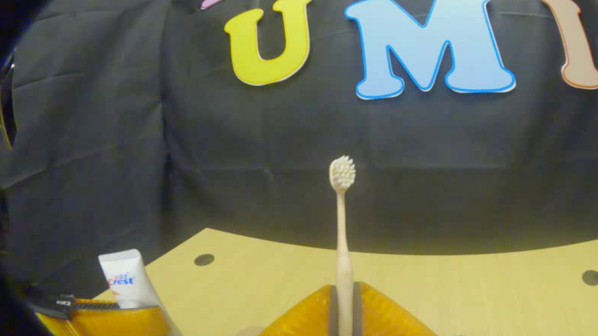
**Question:** Depth of the surface at <391, 35> from the viewer? Answer in a sentence.
**Answer:** The surface at <391, 35> lies at roughly 43.5 centimeters from the camera.

**Question:** how far away is the surface at <329, 270> from the surface at <494, 36>
Answer in a sentence.
**Answer:** In the real scene, the surface at <494, 36> and the surface at <329, 270> are separated by 65.3 centimeters, point to point.

**Question:** Report the depth value at the surface at <329, 270>. Answer in a sentence.
**Answer:** The distance between the lens and the surface at <329, 270> is 43.1 centimeters.

**Question:** camera to the surface at <214, 196> distance pls
Answer in a sentence.
**Answer:** The surface at <214, 196> appears at a camera distance of 82.1 centimeters.

**Question:** Compute the depth of the surface at <285, 327> in camera coordinates. Answer in a sentence.
**Answer:** Looking through the camera, the surface at <285, 327> is about 8.9 centimeters away.

**Question:** How far from the camera would you say the surface at <494, 36> is? Answer in a sentence.
**Answer:** The image puts the surface at <494, 36> at a depth of 30.3 centimeters.

**Question:** Determine whether the surface at <447, 10> is positioned at a distance of less than 67 centimeters from the camera.
**Answer:** Yes.

**Question:** How far off is the surface at <447, 94> from whoever took this picture? Answer in a sentence.
**Answer:** The image puts the surface at <447, 94> at a depth of 41.1 centimeters.

